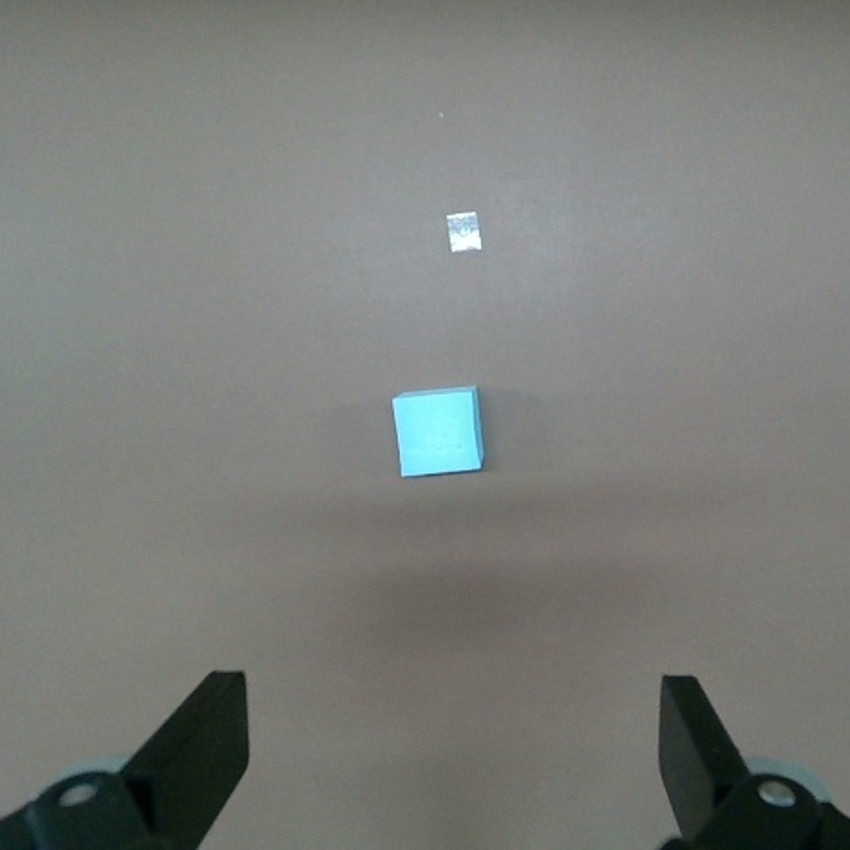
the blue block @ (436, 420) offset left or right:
left by 4.0 centimetres
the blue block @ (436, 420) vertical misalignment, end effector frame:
up by 3.2 centimetres
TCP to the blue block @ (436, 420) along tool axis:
37.6 centimetres
